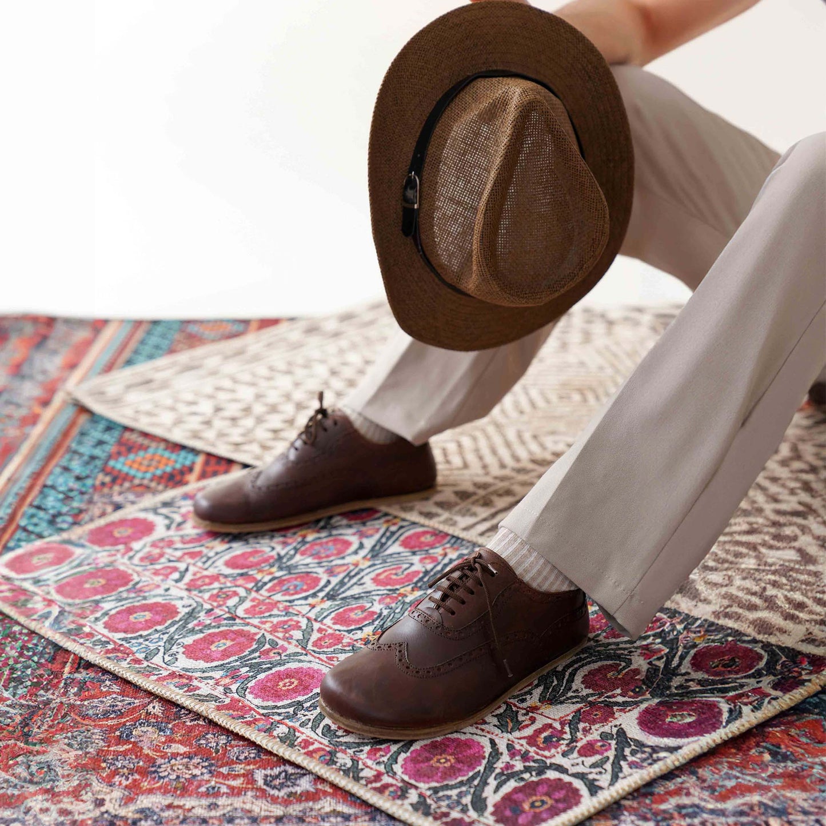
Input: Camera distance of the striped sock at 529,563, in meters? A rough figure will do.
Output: Looks like 1.29 m.
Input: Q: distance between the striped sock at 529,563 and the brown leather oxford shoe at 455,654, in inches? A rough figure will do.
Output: Around 4 in, point to point.
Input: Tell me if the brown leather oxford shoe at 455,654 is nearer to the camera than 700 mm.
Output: No
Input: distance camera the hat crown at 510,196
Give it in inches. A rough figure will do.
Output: 55 in or so.
